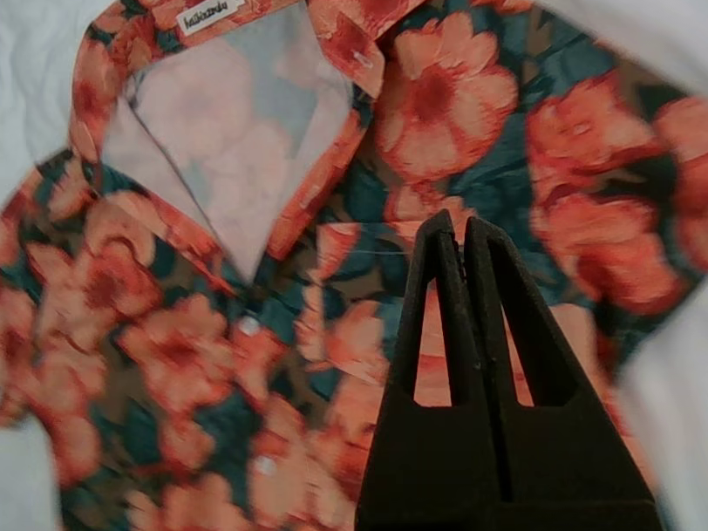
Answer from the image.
(1) depth from camera for the point at (68, 377)
Solution: 19 in
(2) Straight-line distance, the point at (247, 65) to the point at (516, 218)?
Solution: 9 in
(3) How much distance separates the camera from the point at (516, 218)?
Solution: 12 in
(4) Judging from the image, how far is the point at (475, 162) from the point at (200, 383)?
Solution: 10 in
(5) For this image, is the camera closer to the point at (475, 162) or not, when compared with the point at (200, 383)? Return a boolean.
Solution: True
(6) what is distance of the point at (247, 65) to the camera
Solution: 17 in
